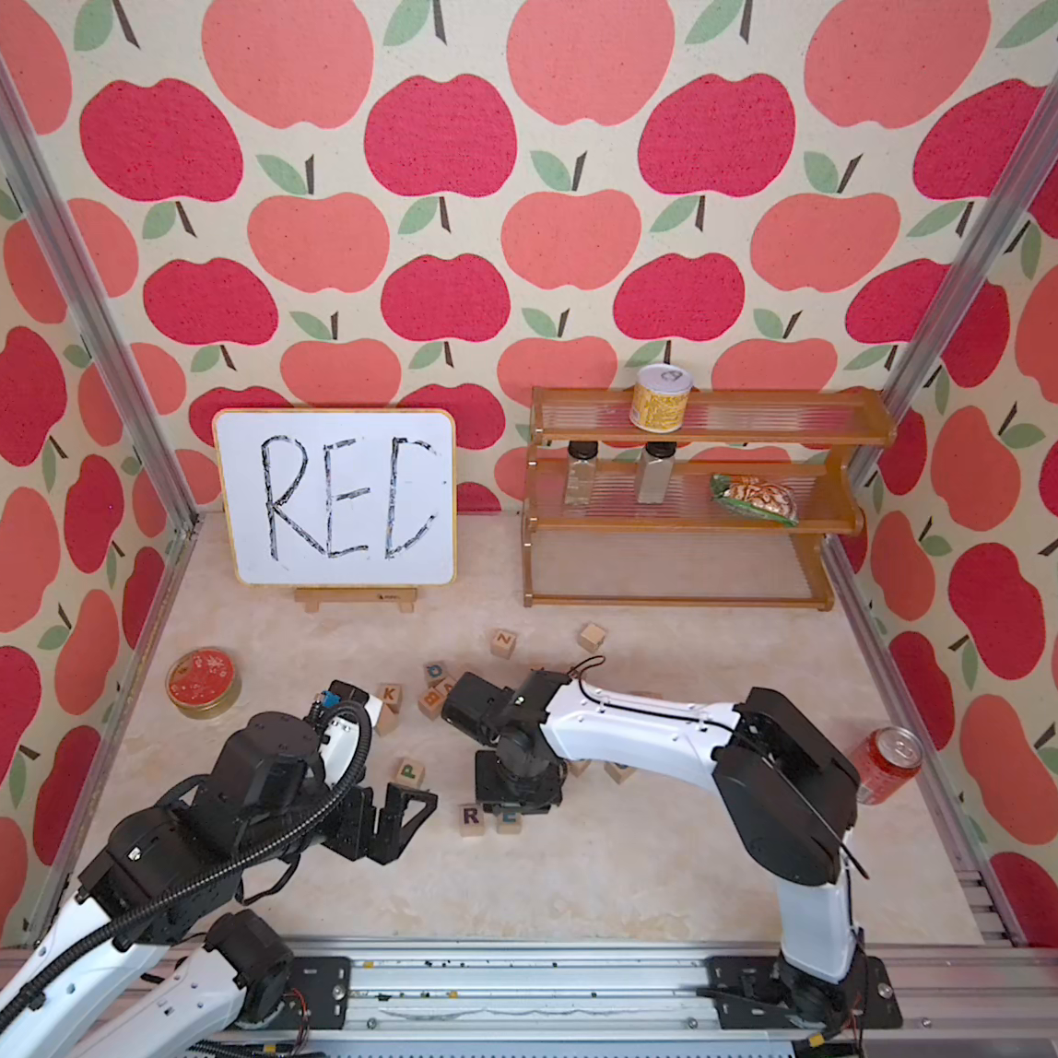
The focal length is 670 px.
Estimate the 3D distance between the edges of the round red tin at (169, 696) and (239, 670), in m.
0.102
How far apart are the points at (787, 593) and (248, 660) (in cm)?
88.0
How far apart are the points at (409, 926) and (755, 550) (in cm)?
82.3
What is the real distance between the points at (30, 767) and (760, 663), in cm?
101.1
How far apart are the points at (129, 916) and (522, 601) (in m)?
0.752
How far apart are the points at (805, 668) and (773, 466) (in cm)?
36.9
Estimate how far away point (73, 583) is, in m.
0.915
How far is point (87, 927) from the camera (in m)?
0.446
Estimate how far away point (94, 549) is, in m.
1.019
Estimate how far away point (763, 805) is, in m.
0.481
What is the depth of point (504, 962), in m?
0.787
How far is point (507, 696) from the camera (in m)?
0.730
